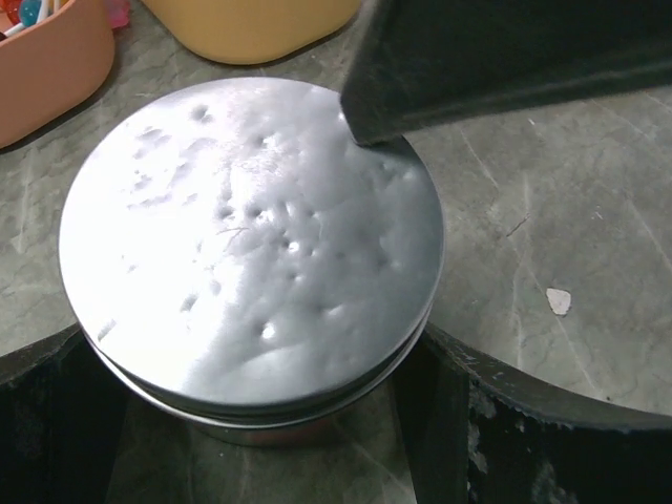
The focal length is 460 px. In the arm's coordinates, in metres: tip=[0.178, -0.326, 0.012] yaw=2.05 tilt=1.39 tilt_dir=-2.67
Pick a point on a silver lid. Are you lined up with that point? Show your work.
Silver lid: pixel (253, 230)
Spot straight below the gripper: (265, 308)
Offset right in the image ≈ -0.003 m
Offset up in the image ≈ -0.008 m (measured in the arm's xy plane; from this camera angle, the point appears above the landing spot)
Image right, in the arm's axes = (cos(yaw), sin(yaw)) = (cos(2.05), sin(2.05)) = (-0.461, 0.887)
Image up, in the arm's axes = (-sin(yaw), cos(yaw)) = (-0.887, -0.461)
Move = offset right · image right + offset up · image up = -0.003 · (-0.461, 0.887) + (-0.008) · (-0.887, -0.461) = (0.008, 0.001) m
New position = tip + move = (0.178, -0.326) + (0.008, 0.001) = (0.186, -0.325) m
Length of the move = √(0.008² + 0.001²) = 0.008 m
Lined up (within 0.02 m)? 0.008 < 0.02, so yes
